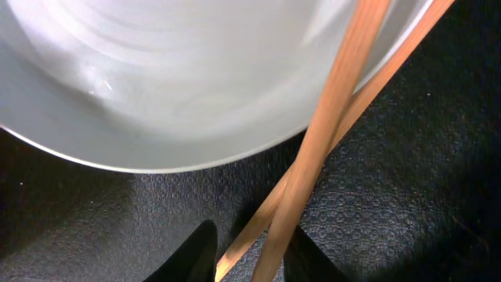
- the wooden chopstick at (x=260, y=222) offset from gripper (L/R): 5 mm to the right
